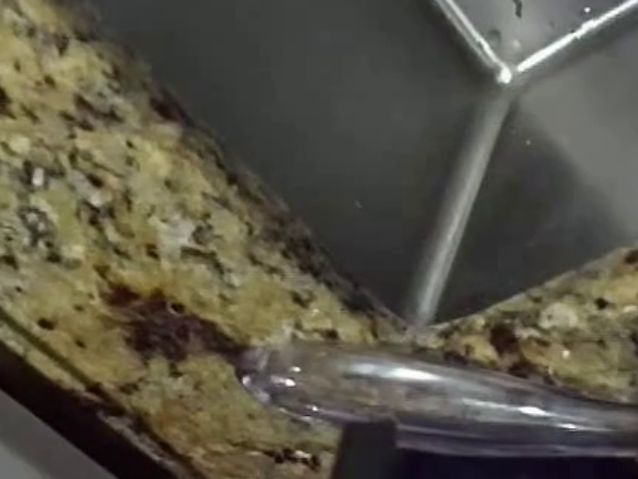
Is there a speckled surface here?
Yes, there is.
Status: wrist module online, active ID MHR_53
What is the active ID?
The active ID is MHR_53.
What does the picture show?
A clear, shiny, rounded object lies over a speckled yellow-brown stone counter beside a grey metal sink, with a dark gripper part at the bottom edge.
Tell me how far into the scene the surface at (x=246, y=257) sits, measured from the camera. In meters, please.
0.300
Checking: how far is the point at pixel (x=619, y=423) from my camera right now in meters?
0.260
